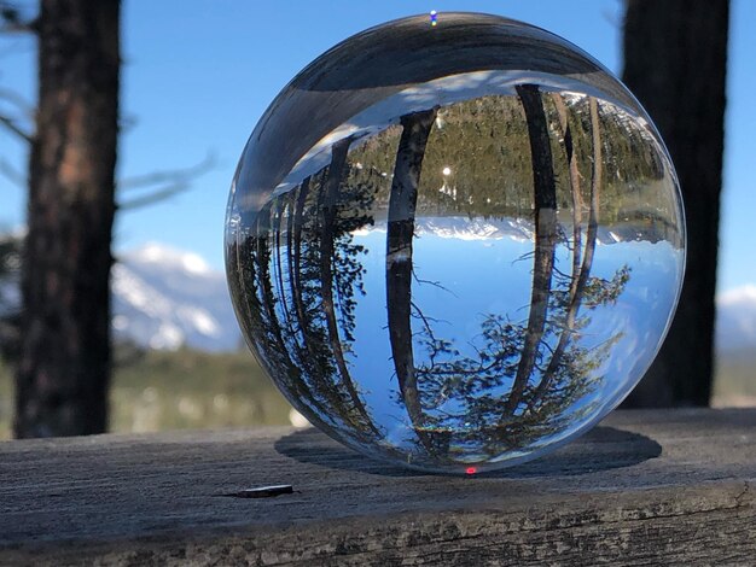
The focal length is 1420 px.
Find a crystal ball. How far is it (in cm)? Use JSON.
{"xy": [453, 240], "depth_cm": 23.5}
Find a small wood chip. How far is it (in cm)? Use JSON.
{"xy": [262, 491], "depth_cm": 24.9}
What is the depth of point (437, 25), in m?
0.261
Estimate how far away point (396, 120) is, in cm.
24.1
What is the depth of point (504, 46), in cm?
25.3
